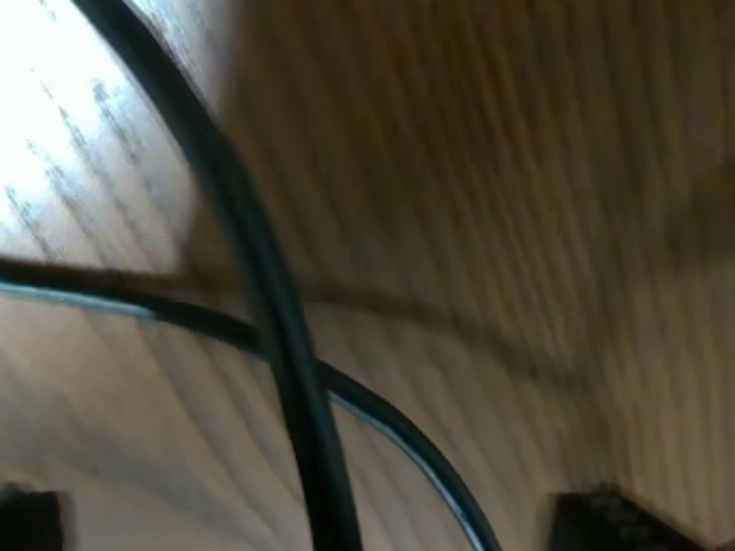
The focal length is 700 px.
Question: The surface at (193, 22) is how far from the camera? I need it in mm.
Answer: roughly 92 mm

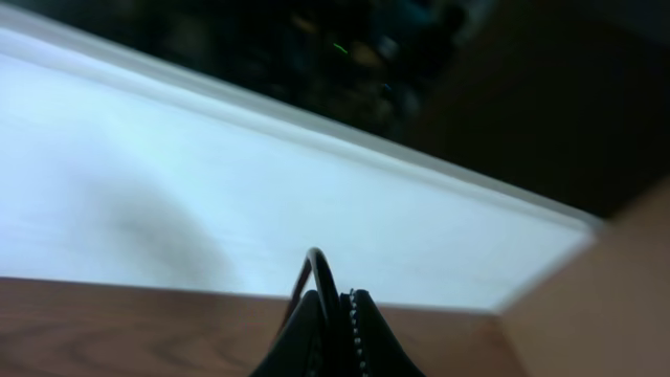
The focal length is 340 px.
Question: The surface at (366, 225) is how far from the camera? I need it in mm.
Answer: roughly 592 mm

